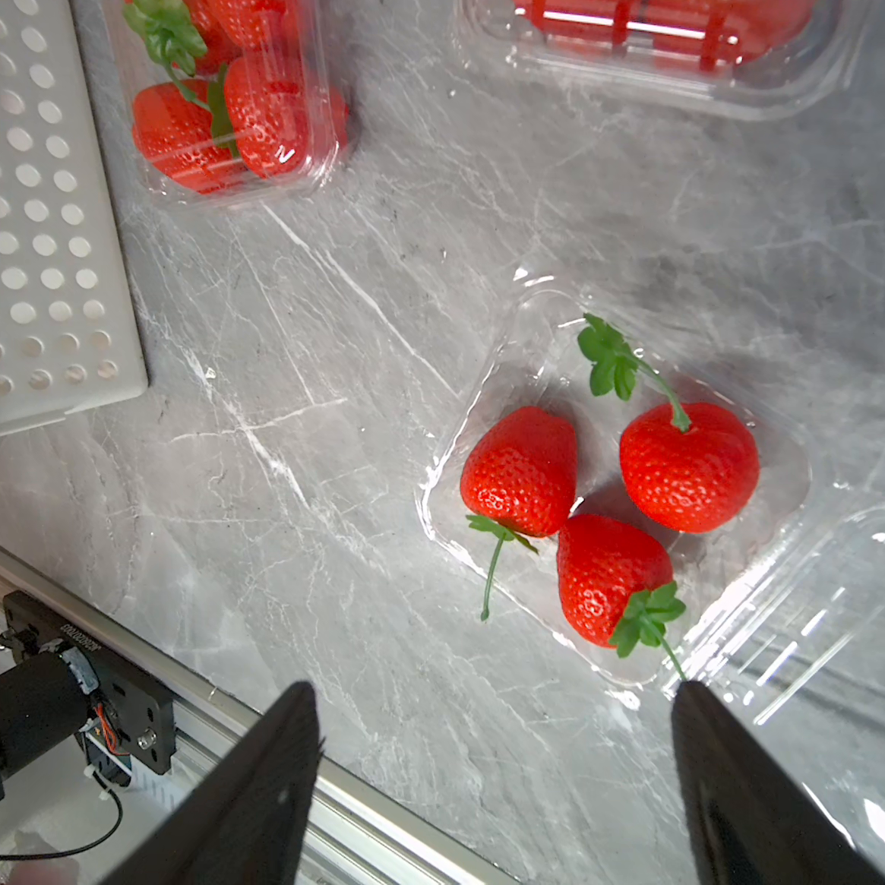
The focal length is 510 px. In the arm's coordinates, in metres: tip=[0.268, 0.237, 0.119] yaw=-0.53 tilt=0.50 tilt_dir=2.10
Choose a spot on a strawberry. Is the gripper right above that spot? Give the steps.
Strawberry: at (519, 478)
Going straight down, the gripper lands at: (609, 526)
Gap right in the picture: about -0.028 m
Gap up in the picture: about 0.015 m
Picture right, in the arm's axes = (cos(yaw), sin(yaw)) = (cos(-0.53), sin(-0.53)) = (0.863, -0.506)
Picture up, in the arm's axes = (-sin(yaw), cos(yaw)) = (0.506, 0.863)
Move = gap right * picture right + gap up * picture up = -0.028 * (0.863, -0.506) + 0.015 * (0.506, 0.863) = (-0.017, 0.027) m
Goal = tip + move = (0.268, 0.237) + (-0.017, 0.027) = (0.251, 0.264) m
Distance to move = sqrt((-0.017)^2 + 0.027^2) = 0.032 m
Lined up (within 0.02 m)? 0.032 >= 0.02, so no
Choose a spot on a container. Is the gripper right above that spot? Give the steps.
Container: at (731, 44)
Going straight down, the gripper lands at: (609, 526)
Gap right in the picture: about 0.025 m
Gap up in the picture: about 0.123 m
Picture right, in the arm's axes = (cos(yaw), sin(yaw)) = (cos(-0.53), sin(-0.53)) = (0.863, -0.506)
Picture up, in the arm's axes = (-sin(yaw), cos(yaw)) = (0.506, 0.863)
Move = gap right * picture right + gap up * picture up = 0.025 * (0.863, -0.506) + 0.123 * (0.506, 0.863) = (0.084, 0.093) m
Goal = tip + move = (0.268, 0.237) + (0.084, 0.093) = (0.352, 0.330) m
Distance to move = sqrt(0.084^2 + 0.093^2) = 0.125 m
Lined up (within 0.02 m)? 0.125 >= 0.02, so no
